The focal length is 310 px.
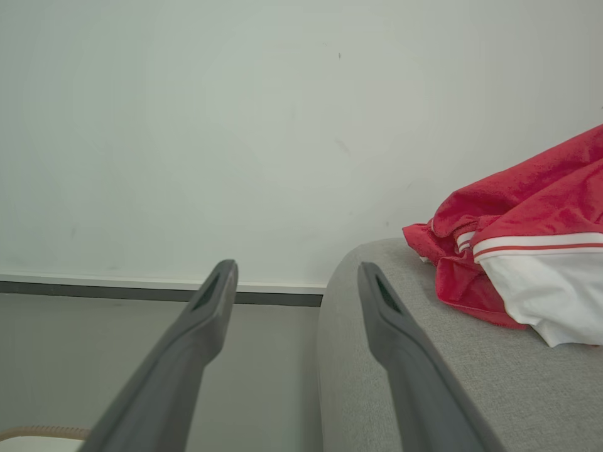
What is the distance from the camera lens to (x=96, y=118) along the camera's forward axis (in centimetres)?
63.3

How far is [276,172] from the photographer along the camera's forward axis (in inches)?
26.75

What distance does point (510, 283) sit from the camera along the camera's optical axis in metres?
0.26

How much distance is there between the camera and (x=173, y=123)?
63.8 centimetres

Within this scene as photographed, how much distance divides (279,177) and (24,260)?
711mm

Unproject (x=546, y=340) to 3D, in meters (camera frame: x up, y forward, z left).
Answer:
(-0.101, 0.257, -0.218)

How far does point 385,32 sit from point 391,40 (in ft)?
0.06

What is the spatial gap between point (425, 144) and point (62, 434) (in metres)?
0.78

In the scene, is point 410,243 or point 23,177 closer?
point 410,243

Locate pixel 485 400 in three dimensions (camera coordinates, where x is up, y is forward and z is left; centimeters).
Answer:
(-13.4, 22.1, -14.2)

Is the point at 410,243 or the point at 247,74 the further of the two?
the point at 247,74

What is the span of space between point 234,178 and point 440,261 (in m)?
0.49

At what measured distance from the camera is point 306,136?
0.65 m

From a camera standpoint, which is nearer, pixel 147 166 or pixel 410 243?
pixel 410 243

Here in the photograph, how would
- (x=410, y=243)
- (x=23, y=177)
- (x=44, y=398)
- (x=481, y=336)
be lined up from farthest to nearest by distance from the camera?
(x=23, y=177), (x=44, y=398), (x=410, y=243), (x=481, y=336)

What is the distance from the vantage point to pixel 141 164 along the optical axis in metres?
0.67

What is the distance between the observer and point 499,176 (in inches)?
11.60

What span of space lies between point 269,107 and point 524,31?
1.614 ft

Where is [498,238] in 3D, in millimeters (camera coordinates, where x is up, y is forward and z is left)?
(-11, 270, -176)

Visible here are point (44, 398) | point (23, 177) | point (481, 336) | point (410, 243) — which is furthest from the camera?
point (23, 177)

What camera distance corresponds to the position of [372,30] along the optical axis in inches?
22.46

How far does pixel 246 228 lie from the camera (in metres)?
0.74

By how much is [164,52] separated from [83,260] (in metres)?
0.55
